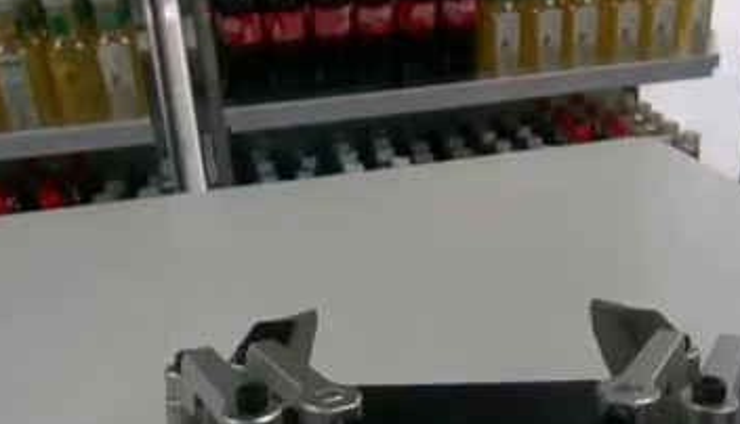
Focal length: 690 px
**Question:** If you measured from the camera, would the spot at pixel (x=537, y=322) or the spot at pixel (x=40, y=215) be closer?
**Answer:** the spot at pixel (x=537, y=322)

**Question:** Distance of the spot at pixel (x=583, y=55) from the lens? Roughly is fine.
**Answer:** approximately 1.19 meters

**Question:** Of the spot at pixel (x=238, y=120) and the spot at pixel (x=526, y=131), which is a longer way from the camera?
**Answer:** the spot at pixel (x=526, y=131)

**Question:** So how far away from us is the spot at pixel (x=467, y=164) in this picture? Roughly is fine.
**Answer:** approximately 0.63 meters

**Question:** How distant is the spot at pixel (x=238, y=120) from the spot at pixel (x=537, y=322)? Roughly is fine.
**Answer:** approximately 0.81 meters

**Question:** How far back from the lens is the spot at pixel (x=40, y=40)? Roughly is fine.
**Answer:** approximately 1.09 meters

